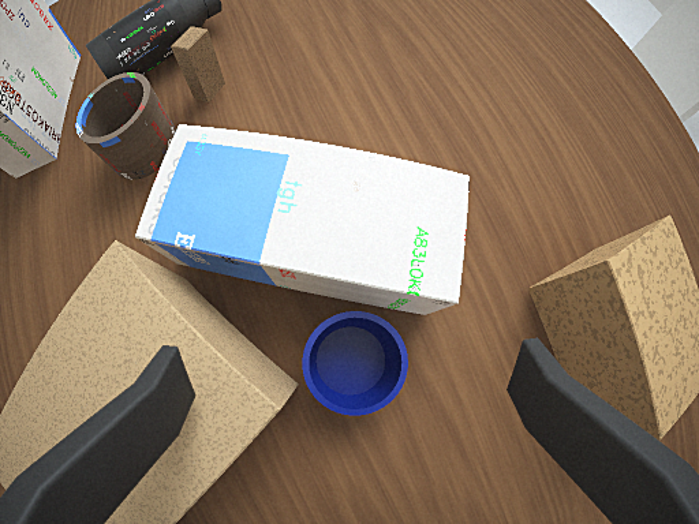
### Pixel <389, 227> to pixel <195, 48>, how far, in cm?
roughly 17 centimeters

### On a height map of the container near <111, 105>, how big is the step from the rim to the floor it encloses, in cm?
roughly 4 centimeters

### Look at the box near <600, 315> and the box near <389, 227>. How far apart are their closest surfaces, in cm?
roughly 7 centimeters

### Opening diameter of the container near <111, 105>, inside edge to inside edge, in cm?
roughly 5 centimeters

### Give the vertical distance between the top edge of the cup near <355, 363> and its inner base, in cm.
roughly 3 centimeters

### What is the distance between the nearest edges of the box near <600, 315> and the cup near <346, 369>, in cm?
roughly 10 centimeters

